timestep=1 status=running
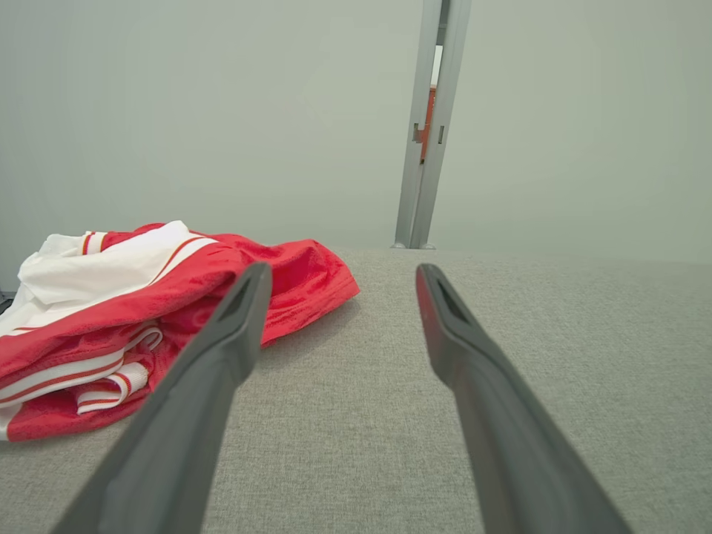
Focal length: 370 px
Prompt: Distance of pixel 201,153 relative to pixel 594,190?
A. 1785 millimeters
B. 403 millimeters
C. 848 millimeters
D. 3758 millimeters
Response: C

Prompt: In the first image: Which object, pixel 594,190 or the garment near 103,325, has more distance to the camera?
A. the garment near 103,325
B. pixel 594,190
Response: B

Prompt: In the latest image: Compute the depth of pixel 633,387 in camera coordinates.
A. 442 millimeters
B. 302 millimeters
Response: B

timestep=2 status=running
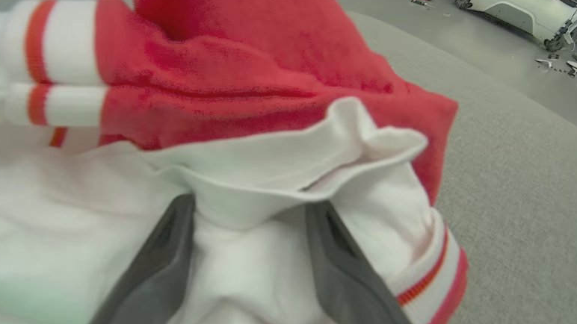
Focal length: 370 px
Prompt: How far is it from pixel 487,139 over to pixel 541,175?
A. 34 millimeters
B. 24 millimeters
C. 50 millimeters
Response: C

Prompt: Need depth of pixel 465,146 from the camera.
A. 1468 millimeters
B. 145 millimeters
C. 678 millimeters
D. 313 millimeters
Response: D

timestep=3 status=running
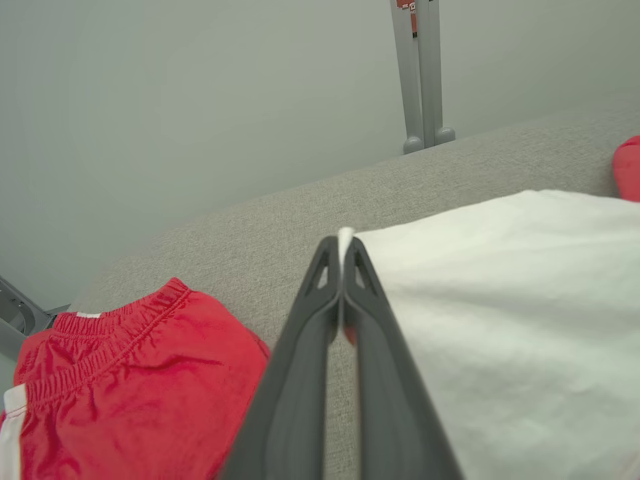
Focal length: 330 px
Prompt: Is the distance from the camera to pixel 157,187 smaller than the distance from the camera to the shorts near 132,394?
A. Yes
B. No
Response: B

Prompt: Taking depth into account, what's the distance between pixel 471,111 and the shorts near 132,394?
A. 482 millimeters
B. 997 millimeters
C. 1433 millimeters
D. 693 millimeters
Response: D

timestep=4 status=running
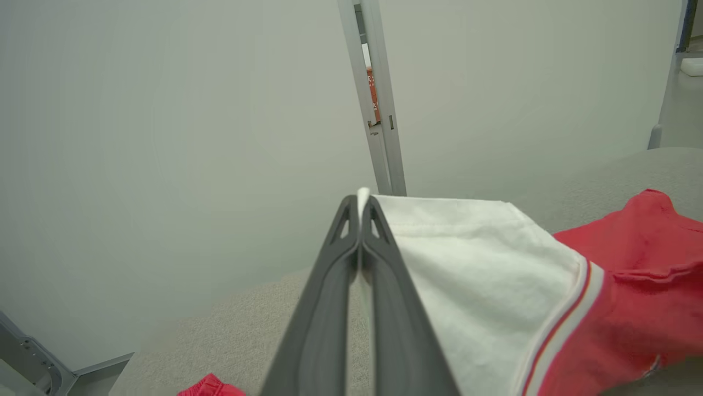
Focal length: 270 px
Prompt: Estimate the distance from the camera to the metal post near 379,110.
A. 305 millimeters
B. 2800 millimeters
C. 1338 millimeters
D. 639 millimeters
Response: D

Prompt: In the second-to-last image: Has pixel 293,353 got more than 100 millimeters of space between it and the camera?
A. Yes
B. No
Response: B

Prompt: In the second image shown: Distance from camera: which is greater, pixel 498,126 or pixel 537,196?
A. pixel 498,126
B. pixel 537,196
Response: A

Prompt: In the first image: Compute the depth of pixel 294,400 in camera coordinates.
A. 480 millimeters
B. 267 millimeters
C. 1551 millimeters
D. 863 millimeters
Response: B

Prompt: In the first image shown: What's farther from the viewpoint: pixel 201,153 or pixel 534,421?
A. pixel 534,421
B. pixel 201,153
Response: B

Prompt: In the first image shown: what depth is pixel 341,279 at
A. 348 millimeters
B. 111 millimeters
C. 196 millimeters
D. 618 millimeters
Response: A

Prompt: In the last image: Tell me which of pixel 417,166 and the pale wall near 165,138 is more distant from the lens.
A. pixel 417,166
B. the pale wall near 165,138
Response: A

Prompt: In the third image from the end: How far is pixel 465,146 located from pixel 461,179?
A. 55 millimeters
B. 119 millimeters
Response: A

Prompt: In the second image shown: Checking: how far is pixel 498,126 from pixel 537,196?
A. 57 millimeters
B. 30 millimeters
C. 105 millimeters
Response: C

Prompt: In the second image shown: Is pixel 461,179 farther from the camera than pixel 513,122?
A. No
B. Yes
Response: A

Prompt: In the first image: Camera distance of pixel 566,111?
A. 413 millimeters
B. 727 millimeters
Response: B

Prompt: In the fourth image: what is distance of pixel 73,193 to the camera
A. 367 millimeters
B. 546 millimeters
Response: B

